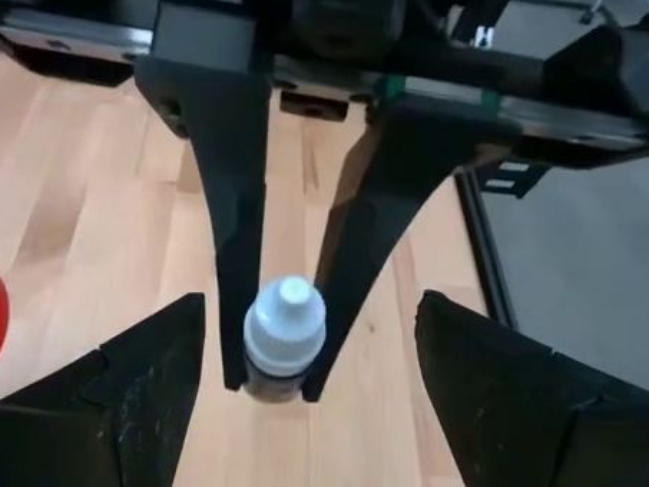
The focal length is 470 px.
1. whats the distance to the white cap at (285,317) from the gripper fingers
19 millimeters
